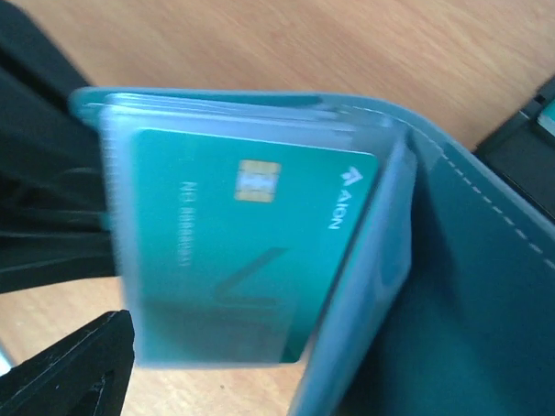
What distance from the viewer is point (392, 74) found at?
14.29 inches

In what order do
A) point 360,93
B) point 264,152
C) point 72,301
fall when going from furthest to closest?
point 360,93 > point 72,301 > point 264,152

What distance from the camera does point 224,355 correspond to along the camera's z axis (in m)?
0.118

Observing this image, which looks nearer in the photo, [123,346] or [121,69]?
[123,346]

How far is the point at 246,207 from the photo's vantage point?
86 millimetres

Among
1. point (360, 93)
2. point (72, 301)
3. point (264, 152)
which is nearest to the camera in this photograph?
point (264, 152)

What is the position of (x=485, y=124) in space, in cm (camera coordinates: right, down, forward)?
(20.0, -8.1, 34.8)

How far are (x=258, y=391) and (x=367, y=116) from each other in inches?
9.93

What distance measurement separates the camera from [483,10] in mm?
390

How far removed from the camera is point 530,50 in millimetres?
374

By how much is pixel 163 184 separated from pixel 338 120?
0.043 meters

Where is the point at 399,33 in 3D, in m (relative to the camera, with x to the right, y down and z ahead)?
(0.129, -0.184, 0.379)

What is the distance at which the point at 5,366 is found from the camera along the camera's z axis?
276 mm

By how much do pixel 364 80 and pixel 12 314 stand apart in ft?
1.246

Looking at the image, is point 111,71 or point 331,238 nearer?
point 331,238

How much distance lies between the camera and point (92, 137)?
82mm

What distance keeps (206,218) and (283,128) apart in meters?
0.028

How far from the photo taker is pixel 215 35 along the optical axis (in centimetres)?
37.4

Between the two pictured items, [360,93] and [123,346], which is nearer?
[123,346]

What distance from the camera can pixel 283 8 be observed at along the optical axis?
15.21 inches

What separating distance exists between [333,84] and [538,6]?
249 millimetres

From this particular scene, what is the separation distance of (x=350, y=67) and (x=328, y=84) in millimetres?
32

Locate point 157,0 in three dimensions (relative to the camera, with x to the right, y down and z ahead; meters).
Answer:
(-0.132, -0.229, 0.388)
